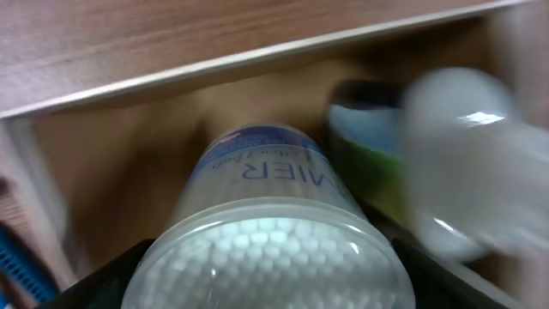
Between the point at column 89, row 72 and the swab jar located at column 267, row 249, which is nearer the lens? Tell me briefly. The swab jar located at column 267, row 249 is in front.
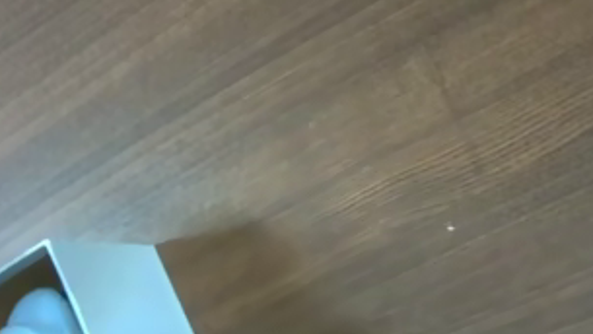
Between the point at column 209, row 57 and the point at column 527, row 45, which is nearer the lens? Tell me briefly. The point at column 527, row 45 is in front.
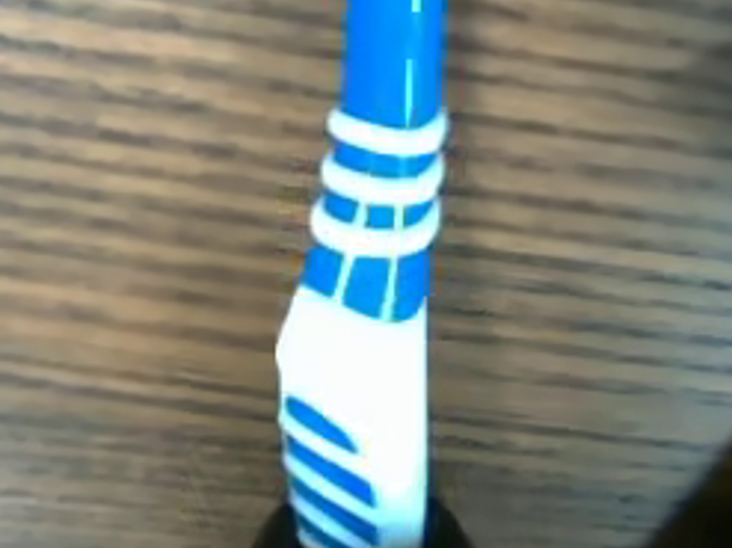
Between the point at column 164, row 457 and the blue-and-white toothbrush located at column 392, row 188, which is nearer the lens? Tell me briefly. The blue-and-white toothbrush located at column 392, row 188 is in front.
